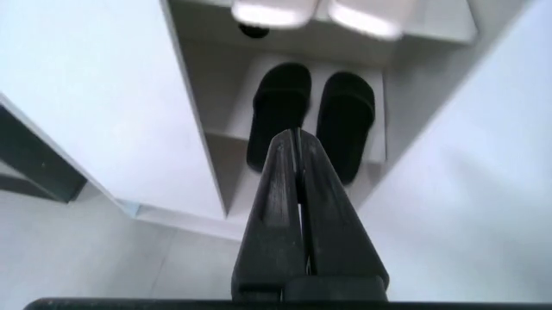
Operator: Which is farther out, point <285, 85> or point <84, 294>? Answer in a sentence.
Robot: It would be point <84, 294>.
Operator: Tell me how far it is between point <285, 71> and the black slippers at <280, 102>. Answer in a sentence.
Robot: My estimate is 6 cm.
Operator: Tell me how far into the scene the black slippers at <280, 102> sits, measured from the camera. Tell me briefly.
Robot: Approximately 47 cm.
Operator: depth of point <372, 90>
Tell me briefly.
Robot: Depth: 47 cm.
Operator: Find the depth of point <197, 79>. Tell me briefly.
Robot: About 51 cm.
Operator: Between point <402, 288> and point <296, 89>, which is at greater depth? Answer in a sentence.
Robot: My answer is point <402, 288>.
Operator: Give me the range from the camera to point <285, 71>. Answer in a sentence.
Robot: Point <285, 71> sits about 48 cm away.
Operator: What's the length of the vector from point <285, 85> to point <197, 79>? Tell me briefly.
Robot: Around 17 cm.
